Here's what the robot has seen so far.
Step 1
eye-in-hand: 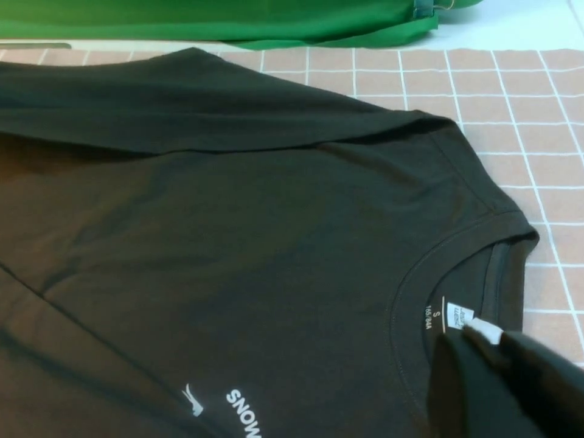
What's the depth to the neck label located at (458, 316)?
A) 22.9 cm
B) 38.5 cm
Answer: B)
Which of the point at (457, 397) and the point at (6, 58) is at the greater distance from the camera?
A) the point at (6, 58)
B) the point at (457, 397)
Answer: A)
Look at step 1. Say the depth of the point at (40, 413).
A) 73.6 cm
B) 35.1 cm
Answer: B)
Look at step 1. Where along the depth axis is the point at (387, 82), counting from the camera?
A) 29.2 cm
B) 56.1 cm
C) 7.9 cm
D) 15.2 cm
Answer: B)
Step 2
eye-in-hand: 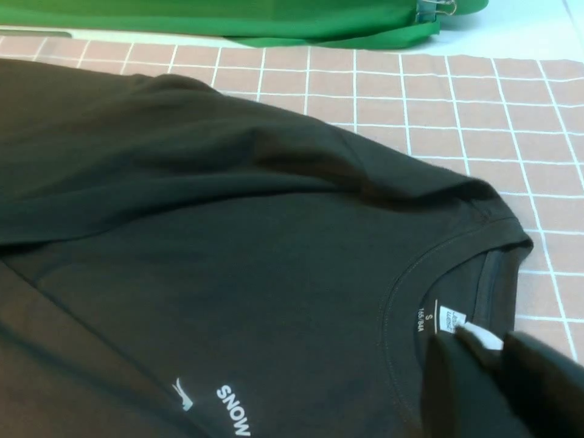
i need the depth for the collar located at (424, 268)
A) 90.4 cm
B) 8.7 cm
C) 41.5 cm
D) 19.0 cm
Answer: C)
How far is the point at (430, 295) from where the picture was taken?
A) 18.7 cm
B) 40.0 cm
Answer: B)
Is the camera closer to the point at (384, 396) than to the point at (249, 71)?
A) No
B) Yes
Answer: B)
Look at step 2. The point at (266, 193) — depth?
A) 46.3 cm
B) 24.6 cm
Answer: A)
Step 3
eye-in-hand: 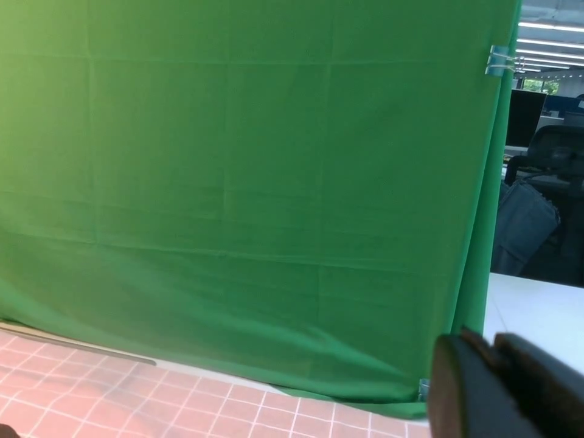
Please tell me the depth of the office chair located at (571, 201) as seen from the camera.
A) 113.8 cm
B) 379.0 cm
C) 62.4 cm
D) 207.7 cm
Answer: D)
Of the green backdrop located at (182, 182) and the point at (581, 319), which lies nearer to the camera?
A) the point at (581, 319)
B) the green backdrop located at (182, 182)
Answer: B)
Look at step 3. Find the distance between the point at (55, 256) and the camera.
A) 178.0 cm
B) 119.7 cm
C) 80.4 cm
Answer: C)
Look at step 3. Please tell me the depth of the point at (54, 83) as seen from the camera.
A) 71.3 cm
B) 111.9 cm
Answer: A)
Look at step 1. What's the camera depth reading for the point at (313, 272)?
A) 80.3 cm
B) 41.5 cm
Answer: B)
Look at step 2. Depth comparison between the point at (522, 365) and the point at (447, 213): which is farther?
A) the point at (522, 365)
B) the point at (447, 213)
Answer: B)
